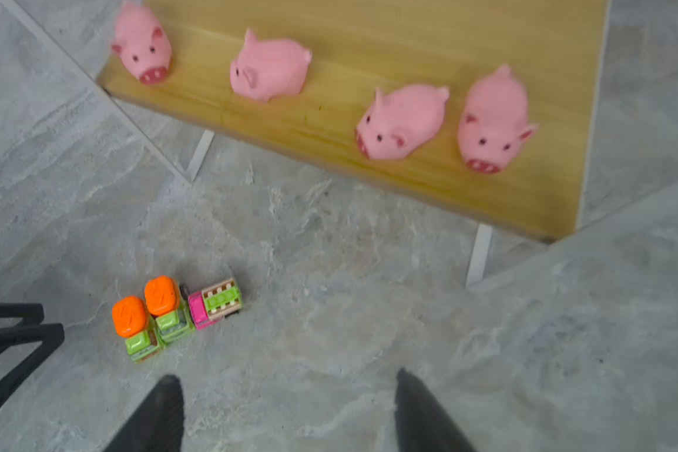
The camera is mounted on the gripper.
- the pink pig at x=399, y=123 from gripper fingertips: 13.7 cm
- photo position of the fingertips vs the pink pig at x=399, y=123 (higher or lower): lower
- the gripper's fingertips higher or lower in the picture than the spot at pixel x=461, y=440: higher
